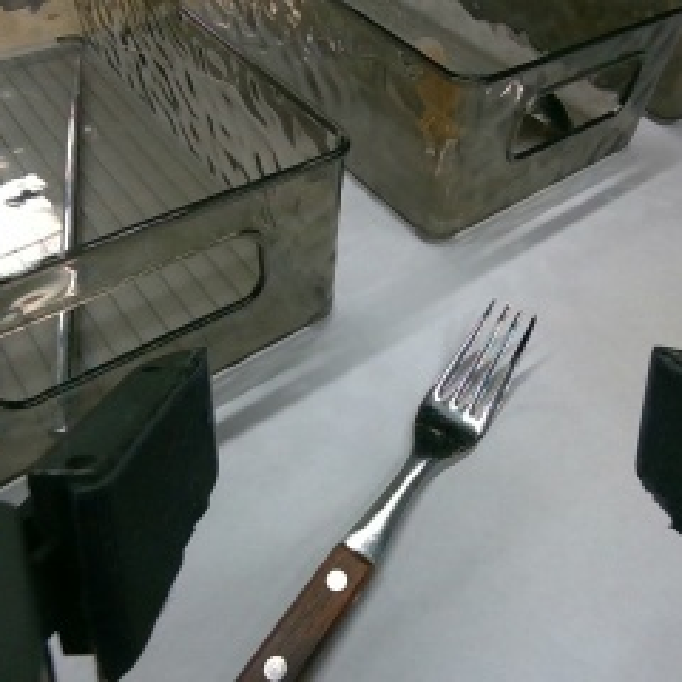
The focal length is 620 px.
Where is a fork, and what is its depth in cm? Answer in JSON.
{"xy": [458, 407], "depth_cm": 21.8}
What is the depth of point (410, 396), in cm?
22.1
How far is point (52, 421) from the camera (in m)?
0.180
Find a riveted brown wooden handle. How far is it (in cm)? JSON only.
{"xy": [316, 612], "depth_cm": 16.4}
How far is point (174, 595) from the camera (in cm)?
17.2
